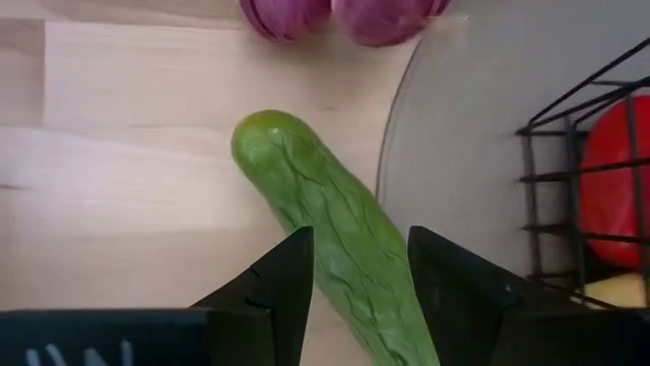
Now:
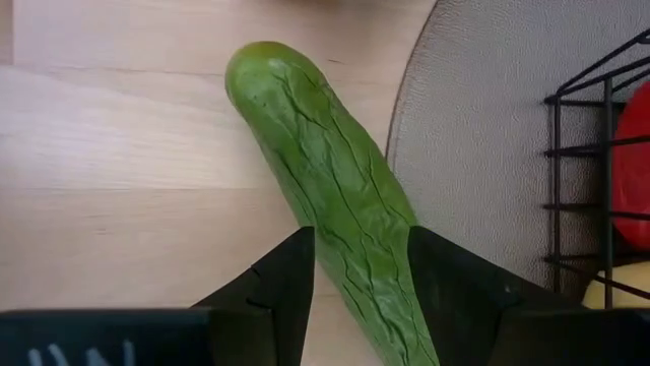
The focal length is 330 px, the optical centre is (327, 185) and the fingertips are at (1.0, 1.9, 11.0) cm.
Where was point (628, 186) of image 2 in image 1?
[595, 207]
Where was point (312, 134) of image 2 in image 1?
[310, 191]
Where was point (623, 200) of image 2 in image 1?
[592, 220]
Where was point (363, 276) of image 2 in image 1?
[366, 311]
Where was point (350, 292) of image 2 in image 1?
[356, 326]
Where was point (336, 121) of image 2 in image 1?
[331, 176]
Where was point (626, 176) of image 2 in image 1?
[593, 198]
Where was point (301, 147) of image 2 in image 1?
[300, 202]
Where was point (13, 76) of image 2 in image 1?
[42, 136]
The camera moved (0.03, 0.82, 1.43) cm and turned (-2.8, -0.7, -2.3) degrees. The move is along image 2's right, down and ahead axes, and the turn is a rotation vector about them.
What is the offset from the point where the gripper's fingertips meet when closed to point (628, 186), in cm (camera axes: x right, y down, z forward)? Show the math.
In image 1: (595, 207)
Lens distortion: small
Without the rotation = (595, 207) rotated by (2.8, 0.7, 2.3) degrees = (600, 202)
Shift in x = 600 - 628 = -28 px
Pixels from centre = 600 - 327 = 273 px
Depth = (focal length × move right - pixels from centre × move ahead) / shift = (330 × 0.03 - 273 × 1.43) / (-28) = (9.9 - 390.39) / (-28) = -380.49 / (-28) = 13.6 cm
Right of the camera ≈ 12.6 cm
Down from the camera ≈ 0.0 cm
From the fingertips = (right, down, depth) - fingertips = (12.6, 0.0, 13.6) - (1.0, 1.9, 11.0) = (11.6, -1.9, 2.6) cm
Would closing now pinch that exact spot? no
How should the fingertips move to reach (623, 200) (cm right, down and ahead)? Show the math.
In image 1: (592, 220)
Lens distortion: small
Without the rotation = (592, 220) rotated by (2.8, 0.7, 2.3) degrees = (596, 215)
Shift in x = 596 - 623 = -27 px
Pixels from centre = 596 - 327 = 269 px
Depth = (focal length × move right - pixels from centre × move ahead) / shift = (330 × 0.03 - 269 × 1.43) / (-27) = (9.9 - 384.67) / (-27) = -374.77 / (-27) = 13.9 cm
Right of the camera = (x - centre x) × depth / focal length = (623 - 327) × 13.9 / 330 = 12.5 cm
Down from the camera = (y - centre y) × depth / focal length = (200 - 185) × 13.9 / 330 = 0.6 cm
From the fingertips = (right, down, depth) - fingertips = (12.5, 0.6, 13.9) - (1.0, 1.9, 11.0) = (11.5, -1.3, 2.9) cm
Would closing now pinch that exact spot? no
